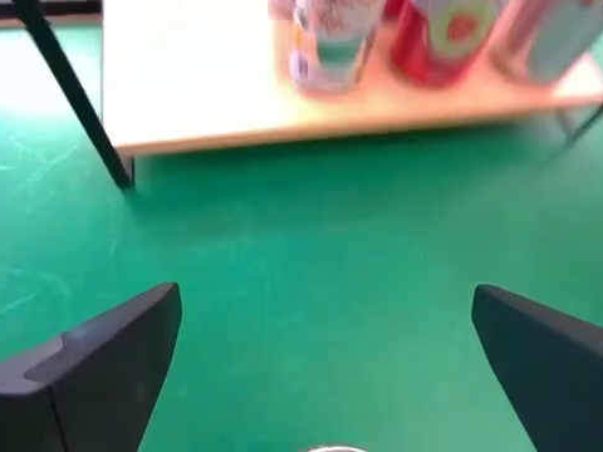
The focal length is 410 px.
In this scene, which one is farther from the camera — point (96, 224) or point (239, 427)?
point (96, 224)

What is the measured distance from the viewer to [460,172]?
342 millimetres

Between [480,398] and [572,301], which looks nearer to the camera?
[480,398]

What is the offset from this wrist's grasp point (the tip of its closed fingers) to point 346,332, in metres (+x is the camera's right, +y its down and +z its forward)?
(0.022, 0.050, 0.159)

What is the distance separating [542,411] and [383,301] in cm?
19.8

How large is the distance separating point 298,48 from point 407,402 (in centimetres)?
24.6

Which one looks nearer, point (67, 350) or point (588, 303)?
point (67, 350)

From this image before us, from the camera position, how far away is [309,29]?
26.2 centimetres

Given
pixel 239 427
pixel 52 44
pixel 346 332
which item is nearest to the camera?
pixel 52 44

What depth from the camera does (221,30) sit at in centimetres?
32.6

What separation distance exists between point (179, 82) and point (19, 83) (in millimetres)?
157

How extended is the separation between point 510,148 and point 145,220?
310 mm

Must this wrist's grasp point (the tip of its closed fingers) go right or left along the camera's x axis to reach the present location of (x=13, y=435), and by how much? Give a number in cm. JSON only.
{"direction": "left", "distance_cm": 4.3}

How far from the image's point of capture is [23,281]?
0.262 meters

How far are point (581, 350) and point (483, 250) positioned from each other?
0.819 ft

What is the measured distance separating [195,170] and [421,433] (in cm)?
24.1

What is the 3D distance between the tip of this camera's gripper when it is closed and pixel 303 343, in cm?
16.3

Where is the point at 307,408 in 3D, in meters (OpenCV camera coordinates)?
(0.003, 0.111, 0.245)

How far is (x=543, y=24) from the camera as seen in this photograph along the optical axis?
29.6 cm

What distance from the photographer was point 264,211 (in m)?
0.306

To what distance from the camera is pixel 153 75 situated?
0.973 ft

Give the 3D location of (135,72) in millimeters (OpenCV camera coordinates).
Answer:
(-123, -114, 297)

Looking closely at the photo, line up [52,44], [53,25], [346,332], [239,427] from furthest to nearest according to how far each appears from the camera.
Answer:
[53,25] → [346,332] → [239,427] → [52,44]

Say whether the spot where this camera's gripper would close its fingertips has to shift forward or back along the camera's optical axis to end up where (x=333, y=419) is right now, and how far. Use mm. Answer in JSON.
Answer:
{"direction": "forward", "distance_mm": 134}

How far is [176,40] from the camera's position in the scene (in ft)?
1.036

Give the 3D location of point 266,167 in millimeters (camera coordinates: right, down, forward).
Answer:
(-28, -46, 324)

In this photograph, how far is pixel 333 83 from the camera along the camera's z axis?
296mm
